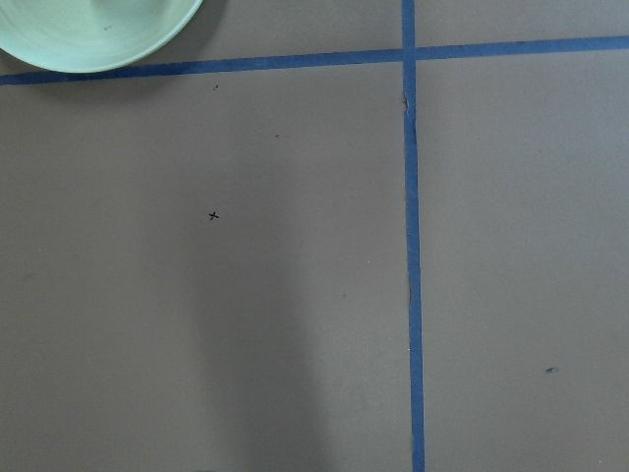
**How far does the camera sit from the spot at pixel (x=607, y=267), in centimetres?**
Maybe 36.8 centimetres.

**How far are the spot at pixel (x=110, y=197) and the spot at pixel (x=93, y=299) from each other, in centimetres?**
About 9.0 centimetres.

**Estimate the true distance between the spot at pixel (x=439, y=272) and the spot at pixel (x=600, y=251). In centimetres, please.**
My estimate is 13.0 centimetres.

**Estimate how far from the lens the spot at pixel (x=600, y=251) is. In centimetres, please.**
I'd estimate 36.7 centimetres.

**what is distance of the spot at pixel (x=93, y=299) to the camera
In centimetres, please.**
It's about 39.6 centimetres away.

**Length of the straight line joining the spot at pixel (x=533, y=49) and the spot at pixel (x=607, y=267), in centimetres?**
roughly 18.6 centimetres

